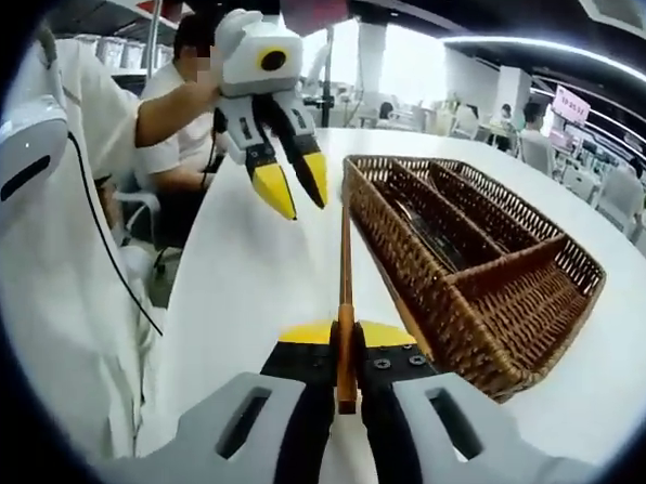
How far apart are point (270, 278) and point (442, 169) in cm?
31.5

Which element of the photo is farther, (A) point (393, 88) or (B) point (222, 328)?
(A) point (393, 88)

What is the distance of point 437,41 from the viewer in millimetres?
2753

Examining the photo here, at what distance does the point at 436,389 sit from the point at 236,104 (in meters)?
0.236

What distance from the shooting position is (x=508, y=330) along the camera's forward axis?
0.458ft

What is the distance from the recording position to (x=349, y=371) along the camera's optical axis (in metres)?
0.101

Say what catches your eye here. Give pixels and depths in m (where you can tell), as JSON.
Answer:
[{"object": "wicker basket", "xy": [417, 274], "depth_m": 0.164}, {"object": "brown wooden handle", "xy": [345, 269]}]

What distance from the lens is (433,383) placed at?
5.3 centimetres

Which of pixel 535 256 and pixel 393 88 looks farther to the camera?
pixel 393 88

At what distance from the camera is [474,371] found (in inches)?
3.94

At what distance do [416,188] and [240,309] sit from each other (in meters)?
0.256

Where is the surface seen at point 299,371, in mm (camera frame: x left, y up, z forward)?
(8, -42, 66)

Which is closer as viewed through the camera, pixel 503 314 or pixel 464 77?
pixel 503 314

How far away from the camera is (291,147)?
196 mm

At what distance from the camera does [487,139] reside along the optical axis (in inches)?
99.88

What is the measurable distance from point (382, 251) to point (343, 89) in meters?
2.634

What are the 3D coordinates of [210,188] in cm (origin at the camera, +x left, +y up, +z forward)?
(19.0, 8.5, 34.6)

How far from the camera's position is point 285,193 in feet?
0.579
